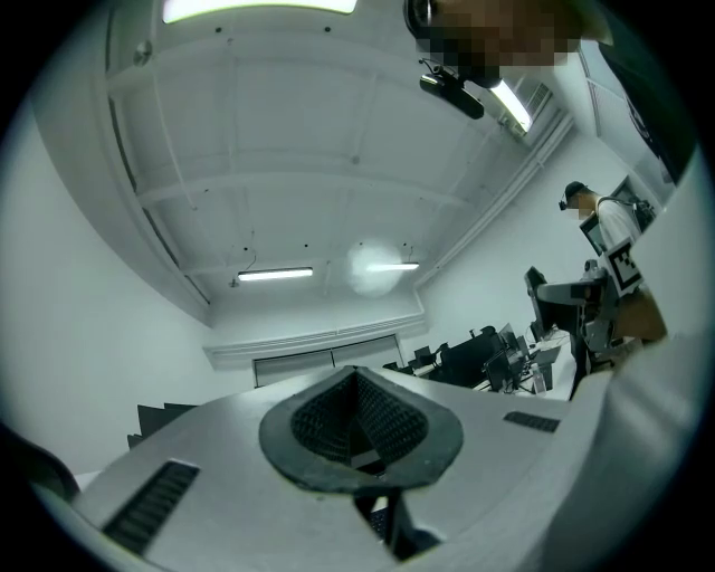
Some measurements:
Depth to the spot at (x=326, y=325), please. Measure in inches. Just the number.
151.9

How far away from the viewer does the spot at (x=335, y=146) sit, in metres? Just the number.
1.753

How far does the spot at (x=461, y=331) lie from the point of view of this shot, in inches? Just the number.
141.8

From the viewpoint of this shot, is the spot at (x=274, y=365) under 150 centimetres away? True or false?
false

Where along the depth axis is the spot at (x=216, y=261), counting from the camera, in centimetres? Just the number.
256.5

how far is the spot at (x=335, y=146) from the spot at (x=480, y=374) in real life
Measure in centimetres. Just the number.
293.3

